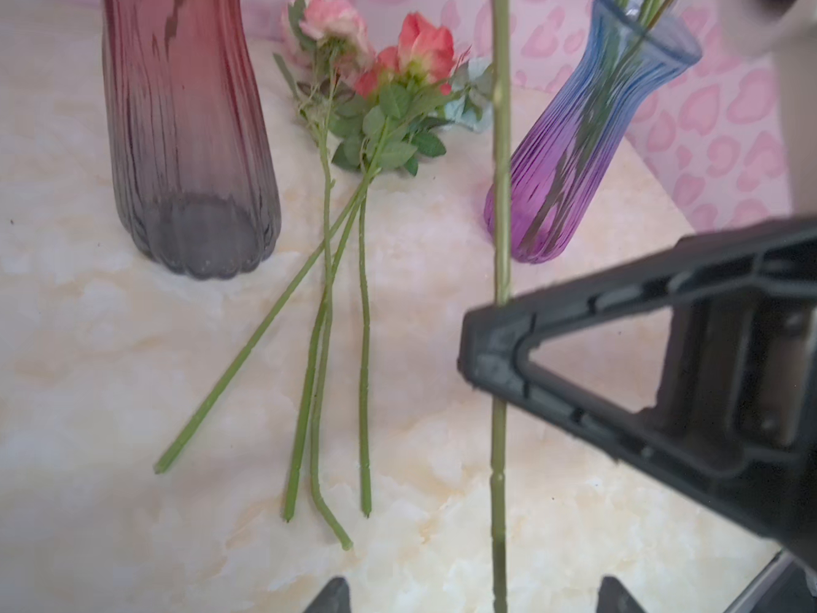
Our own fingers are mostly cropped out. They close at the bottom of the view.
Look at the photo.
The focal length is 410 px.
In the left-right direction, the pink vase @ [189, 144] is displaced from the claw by 157 mm to the left.
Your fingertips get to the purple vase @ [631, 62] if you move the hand 126 mm to the right, 139 mm up and 312 mm forward.
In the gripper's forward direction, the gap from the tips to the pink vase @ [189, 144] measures 204 mm.
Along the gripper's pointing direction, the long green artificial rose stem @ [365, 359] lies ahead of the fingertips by 236 mm.
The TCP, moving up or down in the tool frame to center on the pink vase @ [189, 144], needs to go 88 mm up.
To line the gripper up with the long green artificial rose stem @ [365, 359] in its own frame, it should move 80 mm to the left and 56 mm down.
